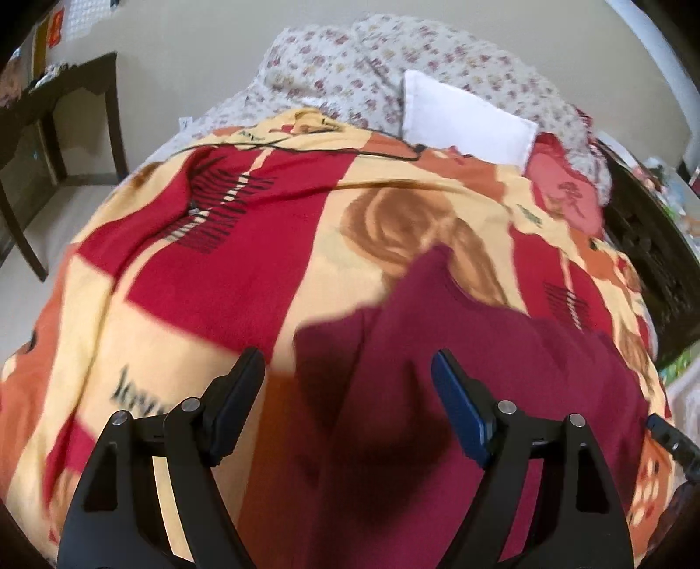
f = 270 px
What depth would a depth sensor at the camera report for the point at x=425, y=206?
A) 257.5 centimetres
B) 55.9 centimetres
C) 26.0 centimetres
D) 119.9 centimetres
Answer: C
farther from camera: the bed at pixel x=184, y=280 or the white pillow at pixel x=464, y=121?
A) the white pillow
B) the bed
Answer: A
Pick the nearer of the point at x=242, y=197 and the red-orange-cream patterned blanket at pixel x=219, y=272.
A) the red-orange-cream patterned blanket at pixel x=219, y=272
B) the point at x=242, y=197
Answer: A
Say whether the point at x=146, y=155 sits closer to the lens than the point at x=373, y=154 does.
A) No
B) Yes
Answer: A
